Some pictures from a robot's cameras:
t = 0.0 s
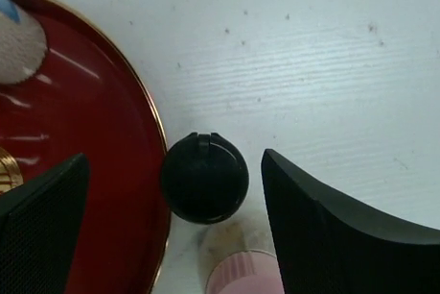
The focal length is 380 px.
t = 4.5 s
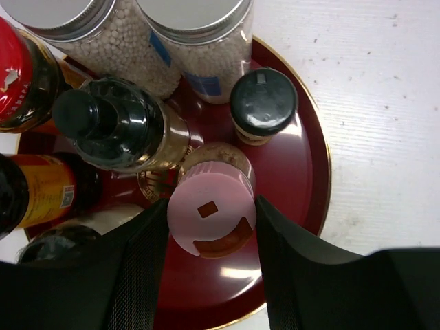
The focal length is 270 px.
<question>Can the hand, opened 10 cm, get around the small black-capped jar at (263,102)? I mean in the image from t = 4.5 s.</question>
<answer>yep</answer>
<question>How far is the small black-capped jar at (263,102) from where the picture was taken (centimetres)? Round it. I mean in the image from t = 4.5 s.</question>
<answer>16</answer>
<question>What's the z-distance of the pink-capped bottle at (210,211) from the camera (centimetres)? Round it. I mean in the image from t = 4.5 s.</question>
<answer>14</answer>
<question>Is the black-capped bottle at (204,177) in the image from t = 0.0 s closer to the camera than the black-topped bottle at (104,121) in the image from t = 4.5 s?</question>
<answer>nope</answer>
